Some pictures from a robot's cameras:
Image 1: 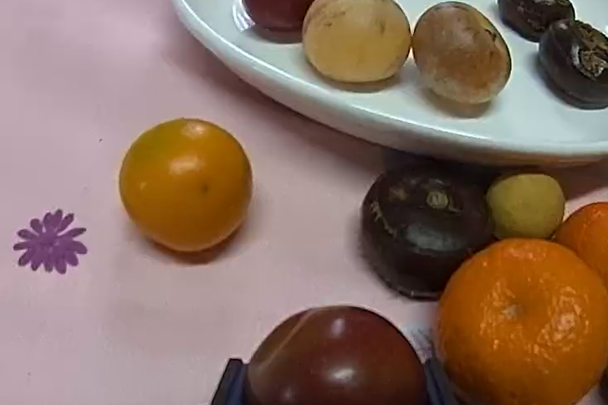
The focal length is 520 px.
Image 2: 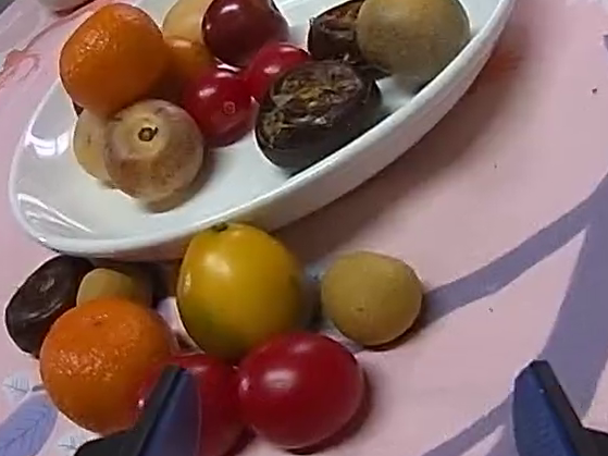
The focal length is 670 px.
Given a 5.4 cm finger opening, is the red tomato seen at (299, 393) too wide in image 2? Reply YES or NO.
NO
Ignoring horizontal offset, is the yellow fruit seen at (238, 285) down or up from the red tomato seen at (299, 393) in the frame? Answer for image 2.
up
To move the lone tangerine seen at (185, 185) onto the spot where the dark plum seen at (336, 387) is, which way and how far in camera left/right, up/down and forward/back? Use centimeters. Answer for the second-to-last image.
right 4.0 cm, down 4.2 cm, back 3.9 cm
